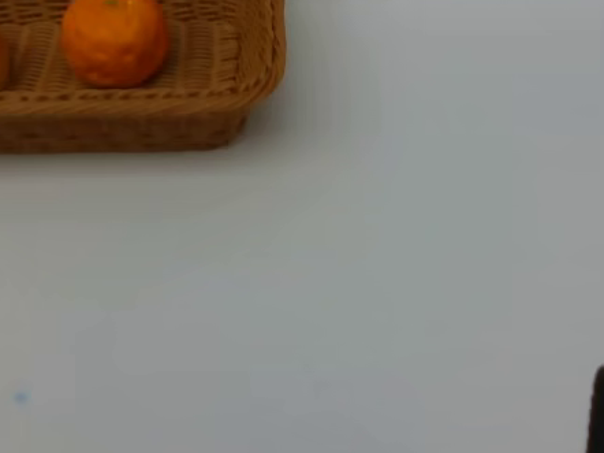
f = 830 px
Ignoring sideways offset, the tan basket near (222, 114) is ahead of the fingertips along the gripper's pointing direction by 15.0 inches.
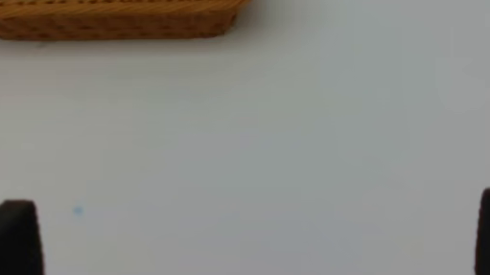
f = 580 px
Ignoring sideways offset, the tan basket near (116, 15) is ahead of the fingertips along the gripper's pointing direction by 15.4 inches.
